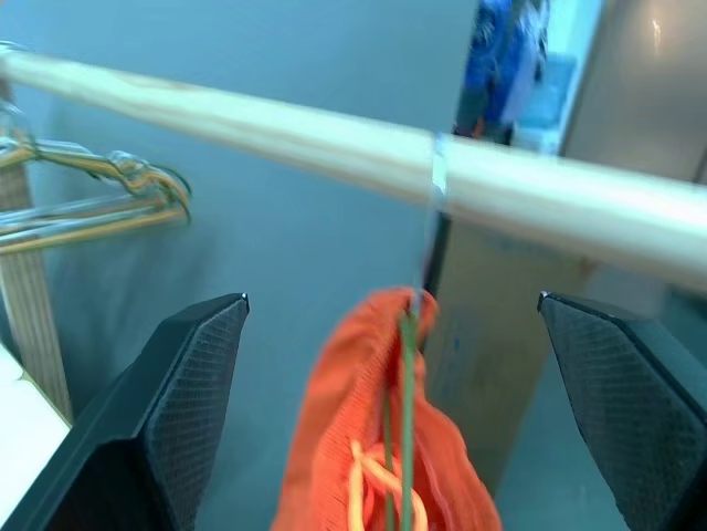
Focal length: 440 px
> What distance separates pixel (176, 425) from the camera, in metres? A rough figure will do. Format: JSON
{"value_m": 0.07}
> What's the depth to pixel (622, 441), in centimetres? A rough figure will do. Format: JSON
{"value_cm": 7}
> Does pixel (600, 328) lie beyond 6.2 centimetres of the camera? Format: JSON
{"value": true}
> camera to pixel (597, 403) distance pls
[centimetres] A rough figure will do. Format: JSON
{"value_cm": 8}
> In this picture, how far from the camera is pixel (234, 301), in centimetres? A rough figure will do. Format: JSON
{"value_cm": 10}
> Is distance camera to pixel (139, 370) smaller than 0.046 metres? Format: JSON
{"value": false}
